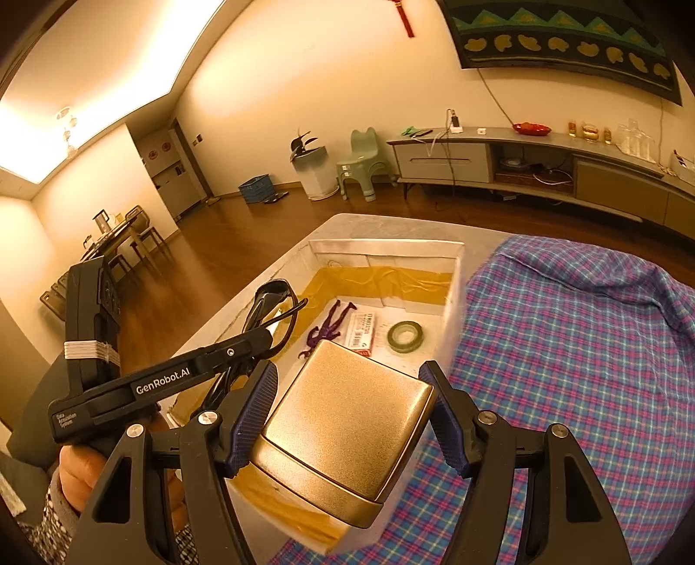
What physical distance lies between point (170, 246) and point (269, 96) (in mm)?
2533

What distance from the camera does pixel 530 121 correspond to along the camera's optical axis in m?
1.029

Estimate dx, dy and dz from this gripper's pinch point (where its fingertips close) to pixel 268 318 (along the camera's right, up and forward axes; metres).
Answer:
(-0.067, 0.017, 0.087)

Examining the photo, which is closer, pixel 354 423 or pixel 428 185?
pixel 354 423

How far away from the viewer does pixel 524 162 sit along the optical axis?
1.158 meters

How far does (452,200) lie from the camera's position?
5.120 feet

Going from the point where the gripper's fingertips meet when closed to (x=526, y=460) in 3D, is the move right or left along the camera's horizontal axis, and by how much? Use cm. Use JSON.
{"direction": "right", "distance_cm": 5.3}

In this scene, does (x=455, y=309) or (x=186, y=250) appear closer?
(x=455, y=309)

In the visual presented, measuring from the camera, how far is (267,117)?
2.303m

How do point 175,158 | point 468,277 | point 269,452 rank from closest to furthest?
1. point 269,452
2. point 468,277
3. point 175,158

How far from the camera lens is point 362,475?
0.209ft

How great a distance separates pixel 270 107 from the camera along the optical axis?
2.172 m

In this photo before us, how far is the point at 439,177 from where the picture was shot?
1.414 meters

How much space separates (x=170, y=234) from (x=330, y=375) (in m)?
4.554

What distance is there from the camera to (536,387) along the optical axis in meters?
0.231

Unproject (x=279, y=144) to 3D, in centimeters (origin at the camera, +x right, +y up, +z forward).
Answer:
(-74.1, 163.9, 252.0)

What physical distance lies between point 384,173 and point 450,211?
0.742 m

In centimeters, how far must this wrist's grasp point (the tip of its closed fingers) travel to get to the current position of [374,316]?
25.1

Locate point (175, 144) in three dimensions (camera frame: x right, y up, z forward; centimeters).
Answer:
(-350.1, 305.8, 395.9)

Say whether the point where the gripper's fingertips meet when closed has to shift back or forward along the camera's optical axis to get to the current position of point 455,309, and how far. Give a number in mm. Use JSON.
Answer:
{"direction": "forward", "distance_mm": 98}

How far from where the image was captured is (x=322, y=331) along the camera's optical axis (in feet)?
1.287

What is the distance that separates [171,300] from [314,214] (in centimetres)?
138.7

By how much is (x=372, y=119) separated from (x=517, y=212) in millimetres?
1243

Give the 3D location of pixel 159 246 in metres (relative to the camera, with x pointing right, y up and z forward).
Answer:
(-2.812, 0.729, 3.230)

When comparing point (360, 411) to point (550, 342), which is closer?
point (360, 411)

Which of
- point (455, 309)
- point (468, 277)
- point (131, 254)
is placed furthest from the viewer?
point (131, 254)

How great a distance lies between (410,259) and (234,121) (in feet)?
11.502
